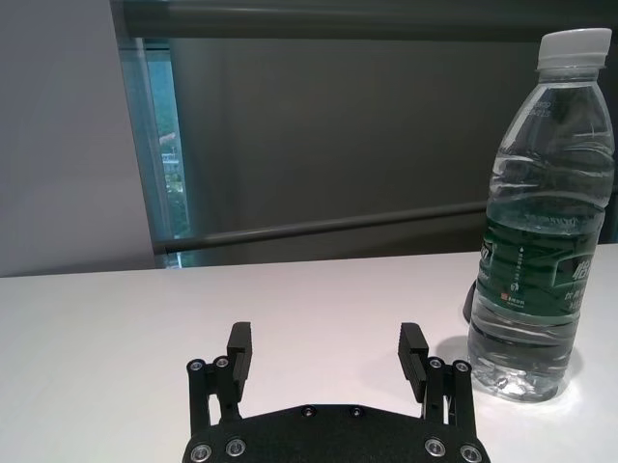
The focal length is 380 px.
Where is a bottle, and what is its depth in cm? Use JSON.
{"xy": [552, 176], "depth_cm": 20.3}
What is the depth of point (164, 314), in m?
0.367
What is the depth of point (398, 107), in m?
0.883
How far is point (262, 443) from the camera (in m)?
0.093
